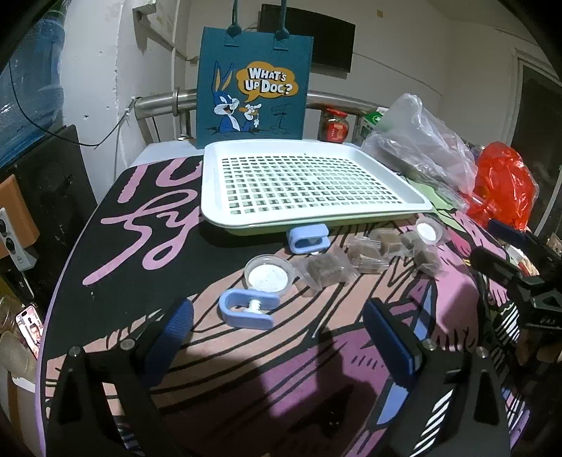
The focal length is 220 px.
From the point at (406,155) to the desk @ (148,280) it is fifty-five centimetres.
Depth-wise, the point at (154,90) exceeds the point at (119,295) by thirty-seven centimetres.
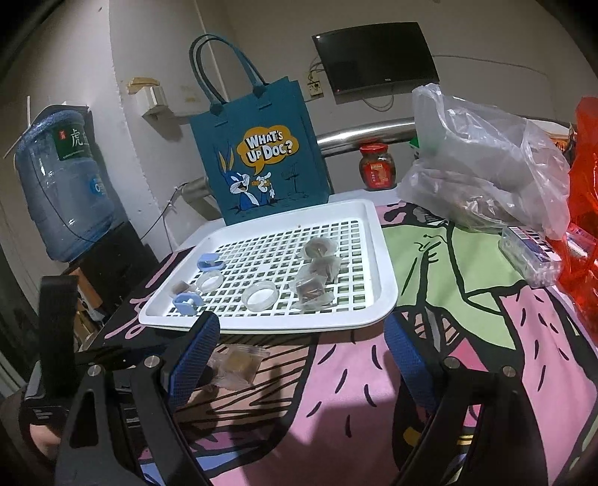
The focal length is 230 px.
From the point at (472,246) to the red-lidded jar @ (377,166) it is twenty-nine centimetres.
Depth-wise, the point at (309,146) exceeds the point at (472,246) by twenty centimetres.
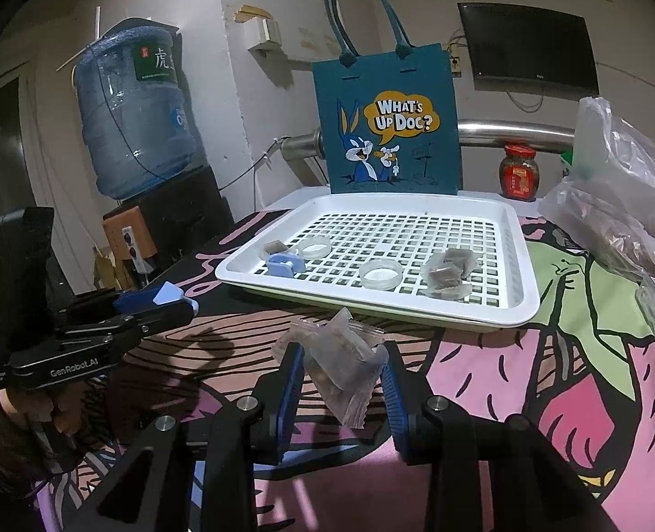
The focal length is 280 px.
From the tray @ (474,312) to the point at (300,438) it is fourteen centimetres.
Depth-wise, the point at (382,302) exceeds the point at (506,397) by six centimetres.
